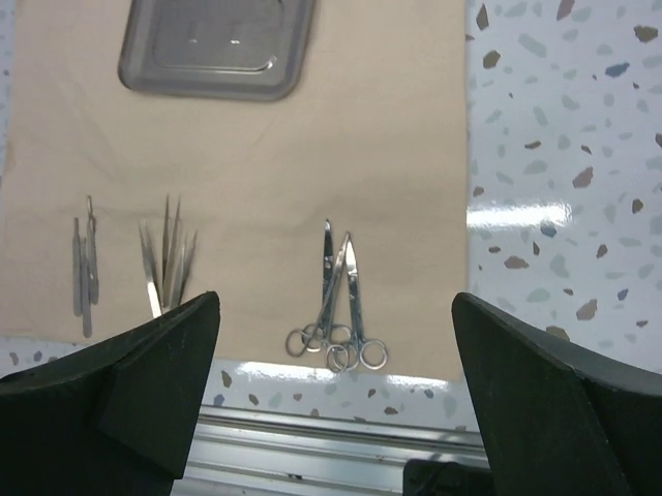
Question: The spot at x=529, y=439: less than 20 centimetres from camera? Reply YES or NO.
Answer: YES

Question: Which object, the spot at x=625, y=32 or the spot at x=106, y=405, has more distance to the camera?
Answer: the spot at x=625, y=32

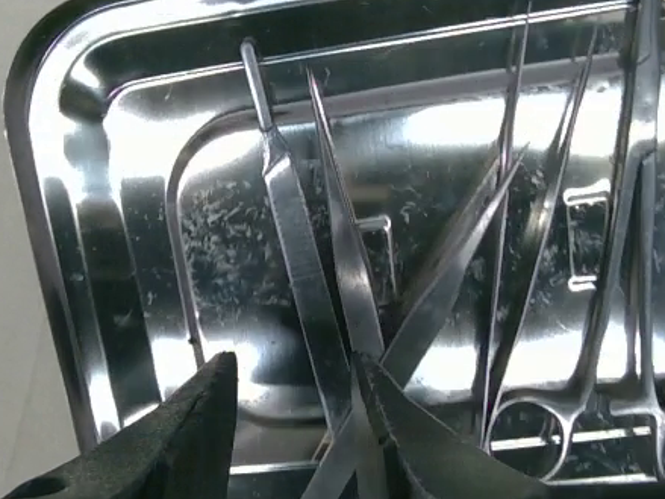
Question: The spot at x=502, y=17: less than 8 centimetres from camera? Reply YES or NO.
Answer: NO

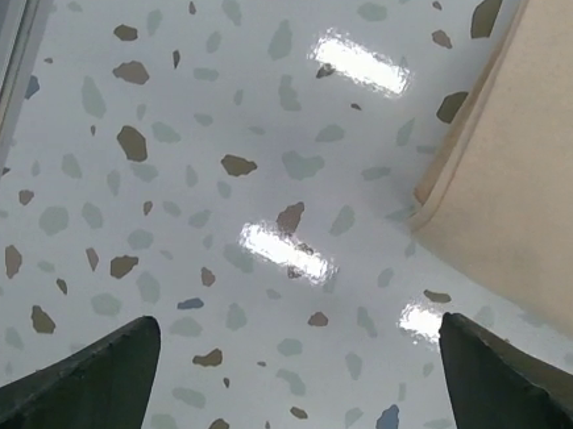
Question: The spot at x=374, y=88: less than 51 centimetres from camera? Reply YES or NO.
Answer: YES

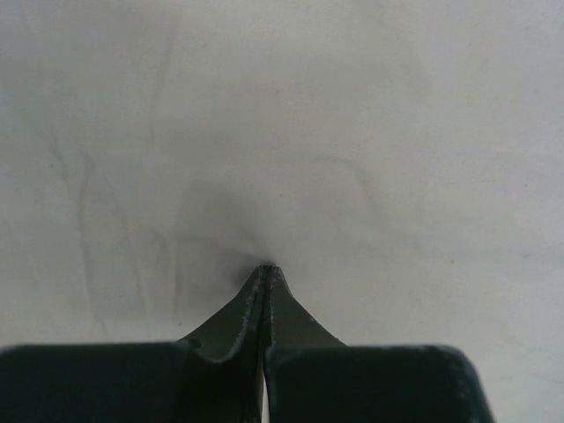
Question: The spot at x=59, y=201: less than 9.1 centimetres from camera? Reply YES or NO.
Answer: NO

